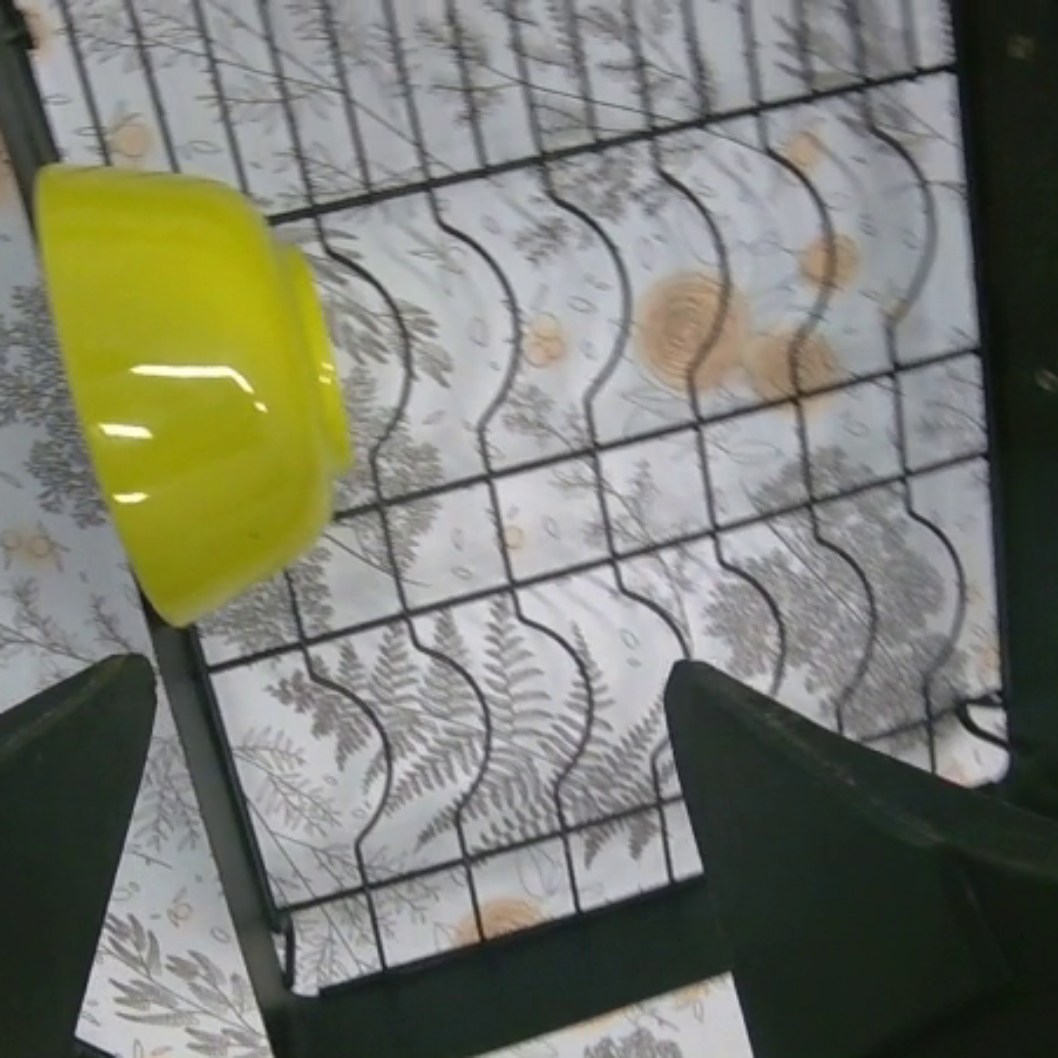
What does the lime-yellow bowl measure lengthwise?
Approx. 93 mm.
Tell me how far into the scene the lime-yellow bowl sits, measured from the camera.
Approx. 182 mm.
